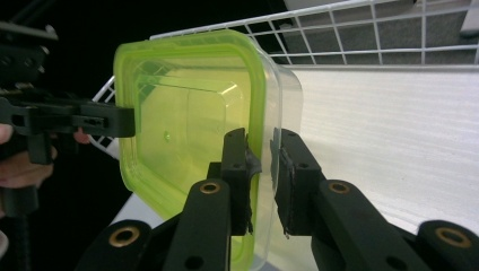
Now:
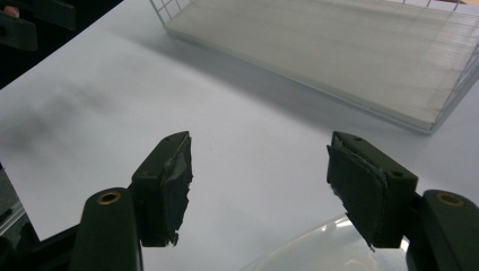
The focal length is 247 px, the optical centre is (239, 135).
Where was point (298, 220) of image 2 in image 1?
out of view
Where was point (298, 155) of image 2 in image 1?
out of view
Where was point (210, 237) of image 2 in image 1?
out of view
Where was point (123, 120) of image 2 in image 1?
out of view
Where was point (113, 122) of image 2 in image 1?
out of view
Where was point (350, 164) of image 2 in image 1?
on the gripper
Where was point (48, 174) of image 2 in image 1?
out of view
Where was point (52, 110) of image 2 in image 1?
out of view
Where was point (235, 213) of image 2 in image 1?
out of view
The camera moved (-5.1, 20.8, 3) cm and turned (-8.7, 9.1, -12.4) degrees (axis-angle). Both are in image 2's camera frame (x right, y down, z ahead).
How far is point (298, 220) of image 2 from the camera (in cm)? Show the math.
Same point in image 1: out of view, so can't triangulate
Depth ≈ 20.9 cm
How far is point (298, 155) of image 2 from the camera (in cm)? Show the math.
Same point in image 1: out of view, so can't triangulate
Depth ≈ 24.0 cm
